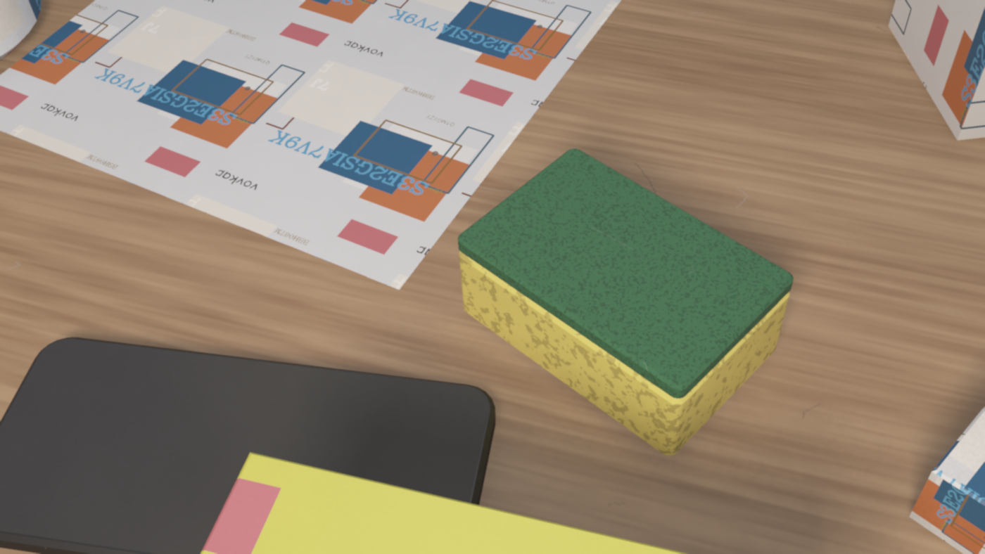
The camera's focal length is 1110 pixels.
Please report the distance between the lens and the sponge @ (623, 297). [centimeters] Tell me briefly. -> Roughly 32.5 centimeters.
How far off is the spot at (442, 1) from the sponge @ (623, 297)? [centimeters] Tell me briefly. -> That's roughly 21.3 centimeters.
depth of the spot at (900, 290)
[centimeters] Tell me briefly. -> The camera is 37.0 centimeters from the spot at (900, 290).
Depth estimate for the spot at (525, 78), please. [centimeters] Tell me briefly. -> Roughly 44.9 centimeters.
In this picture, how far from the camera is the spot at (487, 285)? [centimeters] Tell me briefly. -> Roughly 34.6 centimeters.
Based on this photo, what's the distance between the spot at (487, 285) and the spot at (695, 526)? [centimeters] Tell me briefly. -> Looks like 9.5 centimeters.
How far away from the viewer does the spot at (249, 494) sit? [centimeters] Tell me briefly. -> 24.3 centimeters or so.
